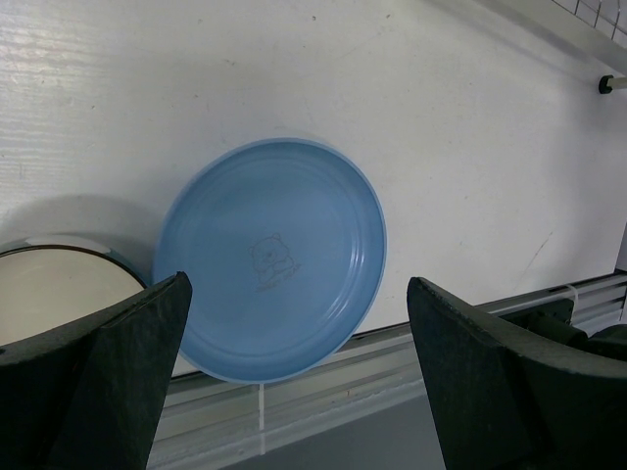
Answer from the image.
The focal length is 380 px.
(1) Along the gripper's axis, how far is the plate at (275,232) ahead of the jaws?
[A] 4.9 inches [B] 8.8 inches
Solution: A
(2) Quick one: is the plate at (275,232) leftward of the tool tip?
[A] No [B] Yes
Solution: B
